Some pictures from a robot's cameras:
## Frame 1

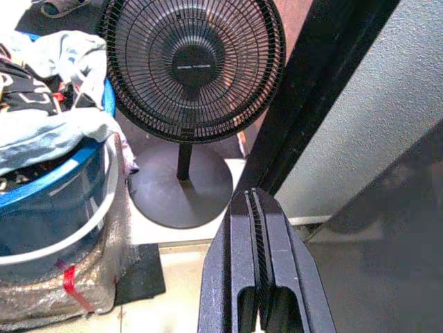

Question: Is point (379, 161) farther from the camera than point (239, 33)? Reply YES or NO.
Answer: YES

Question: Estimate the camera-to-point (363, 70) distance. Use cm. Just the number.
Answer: 43.6

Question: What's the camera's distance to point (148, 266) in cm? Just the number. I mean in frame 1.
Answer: 77.2

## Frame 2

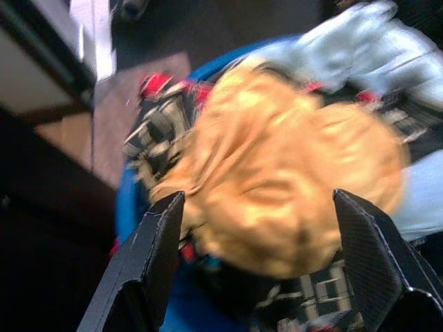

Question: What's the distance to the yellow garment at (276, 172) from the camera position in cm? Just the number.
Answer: 17.8

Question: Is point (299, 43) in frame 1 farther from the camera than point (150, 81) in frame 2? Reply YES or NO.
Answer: YES

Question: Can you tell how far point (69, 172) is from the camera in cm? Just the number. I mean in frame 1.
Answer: 28.6

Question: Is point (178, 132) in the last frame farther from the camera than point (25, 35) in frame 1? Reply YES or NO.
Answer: NO

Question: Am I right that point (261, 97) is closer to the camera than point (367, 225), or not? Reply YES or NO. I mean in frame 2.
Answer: NO

